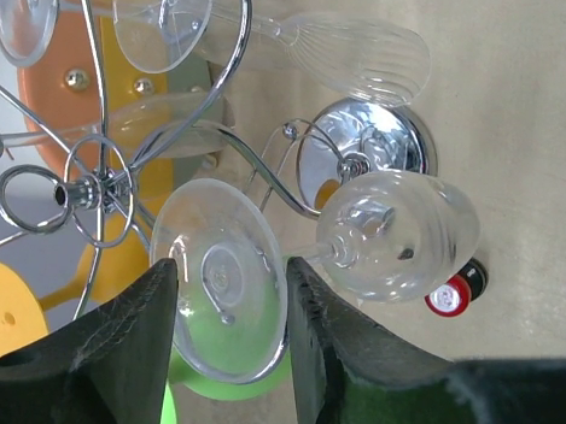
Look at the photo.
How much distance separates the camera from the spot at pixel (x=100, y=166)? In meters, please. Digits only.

0.224

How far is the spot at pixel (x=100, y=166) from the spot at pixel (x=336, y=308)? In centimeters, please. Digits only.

16.4

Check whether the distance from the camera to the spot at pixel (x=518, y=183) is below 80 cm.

Yes

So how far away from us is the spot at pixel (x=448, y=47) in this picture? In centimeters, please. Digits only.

43.5

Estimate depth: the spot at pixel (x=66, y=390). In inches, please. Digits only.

2.3

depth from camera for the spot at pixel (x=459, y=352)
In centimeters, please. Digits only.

46.3

